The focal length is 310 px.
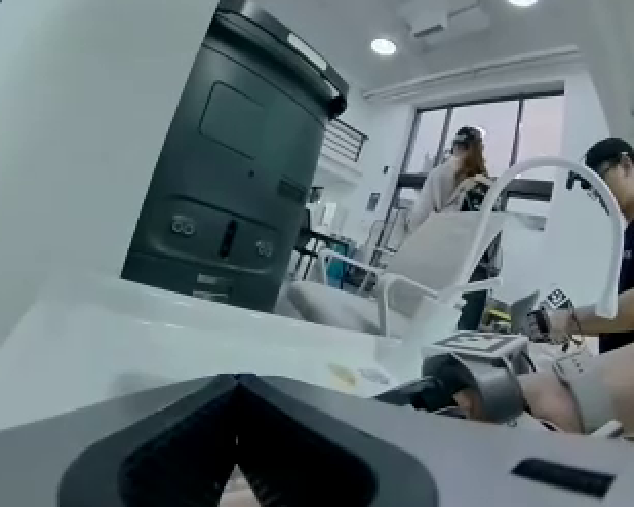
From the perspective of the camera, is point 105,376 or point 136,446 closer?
point 136,446

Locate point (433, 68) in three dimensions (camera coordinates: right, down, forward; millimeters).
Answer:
(2439, -3487, 5532)

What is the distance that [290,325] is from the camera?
0.379 m

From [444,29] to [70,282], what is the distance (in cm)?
620.1

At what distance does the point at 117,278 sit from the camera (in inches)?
10.74

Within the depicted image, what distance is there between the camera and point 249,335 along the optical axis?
0.336 meters

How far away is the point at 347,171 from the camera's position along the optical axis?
22.396 ft

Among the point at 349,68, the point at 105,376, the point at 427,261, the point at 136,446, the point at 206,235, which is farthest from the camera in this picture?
the point at 349,68

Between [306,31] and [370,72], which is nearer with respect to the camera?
[306,31]

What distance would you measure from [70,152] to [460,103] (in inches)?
293.03

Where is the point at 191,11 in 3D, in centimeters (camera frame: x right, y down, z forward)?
(-11.6, -25.2, 24.6)

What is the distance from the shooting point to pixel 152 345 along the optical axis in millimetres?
236

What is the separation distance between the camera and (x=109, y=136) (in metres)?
0.235

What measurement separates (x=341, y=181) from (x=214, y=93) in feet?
21.118

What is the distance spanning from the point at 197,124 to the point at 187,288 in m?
0.356

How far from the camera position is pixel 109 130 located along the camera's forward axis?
0.233 m

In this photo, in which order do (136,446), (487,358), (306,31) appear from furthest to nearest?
(306,31) → (487,358) → (136,446)

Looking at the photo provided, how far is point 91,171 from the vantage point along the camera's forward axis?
0.764 ft

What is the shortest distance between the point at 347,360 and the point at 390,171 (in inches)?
275.61

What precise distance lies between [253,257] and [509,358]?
0.627 m

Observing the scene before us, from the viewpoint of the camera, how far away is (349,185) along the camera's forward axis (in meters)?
6.895

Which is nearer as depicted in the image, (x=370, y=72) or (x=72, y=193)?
(x=72, y=193)

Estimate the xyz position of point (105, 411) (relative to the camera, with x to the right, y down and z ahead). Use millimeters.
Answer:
(-54, 45, 68)
